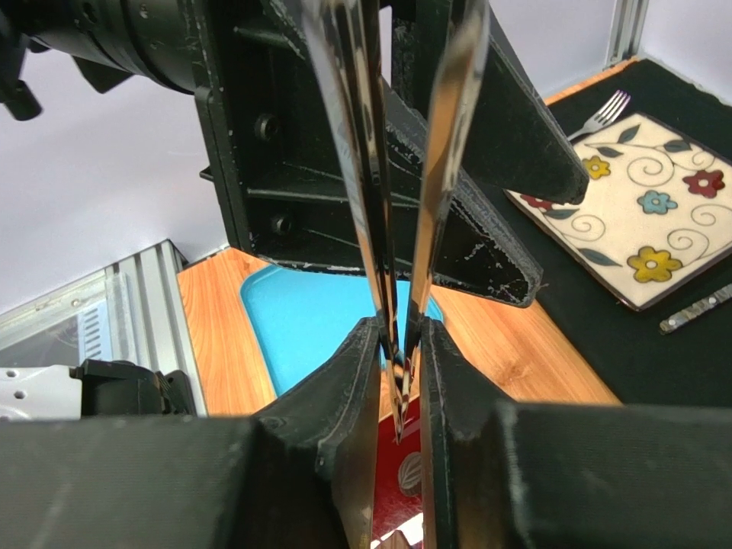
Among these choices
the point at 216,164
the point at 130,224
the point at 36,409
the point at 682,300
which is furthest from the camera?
the point at 130,224

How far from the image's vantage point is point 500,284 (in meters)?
0.131

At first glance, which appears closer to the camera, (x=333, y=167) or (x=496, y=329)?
(x=333, y=167)

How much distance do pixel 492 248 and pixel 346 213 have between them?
0.144 ft

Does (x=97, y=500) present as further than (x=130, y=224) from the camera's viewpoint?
No

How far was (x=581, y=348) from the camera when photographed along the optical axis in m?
0.447

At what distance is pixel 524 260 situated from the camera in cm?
12.7

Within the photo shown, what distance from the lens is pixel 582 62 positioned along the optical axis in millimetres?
724

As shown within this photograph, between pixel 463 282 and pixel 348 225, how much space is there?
3.8 centimetres

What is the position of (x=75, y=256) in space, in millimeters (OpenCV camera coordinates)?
(-369, -23, 647)

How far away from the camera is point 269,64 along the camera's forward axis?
12.4 centimetres

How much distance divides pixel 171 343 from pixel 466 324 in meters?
0.334

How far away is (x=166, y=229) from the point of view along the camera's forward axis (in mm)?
667

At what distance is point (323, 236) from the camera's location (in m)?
0.150

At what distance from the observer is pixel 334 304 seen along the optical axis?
550 mm

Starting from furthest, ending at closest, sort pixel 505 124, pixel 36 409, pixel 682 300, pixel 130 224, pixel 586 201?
pixel 130 224, pixel 586 201, pixel 682 300, pixel 36 409, pixel 505 124

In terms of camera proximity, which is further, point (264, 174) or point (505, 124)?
point (505, 124)

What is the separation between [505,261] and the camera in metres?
0.126

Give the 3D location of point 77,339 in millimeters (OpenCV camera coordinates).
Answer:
(-345, 78, 610)

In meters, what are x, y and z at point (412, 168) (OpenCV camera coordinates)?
(0.012, -0.026, 0.120)

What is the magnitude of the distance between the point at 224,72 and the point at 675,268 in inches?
18.81

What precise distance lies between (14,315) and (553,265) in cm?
66.9

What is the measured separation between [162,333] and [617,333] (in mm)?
490
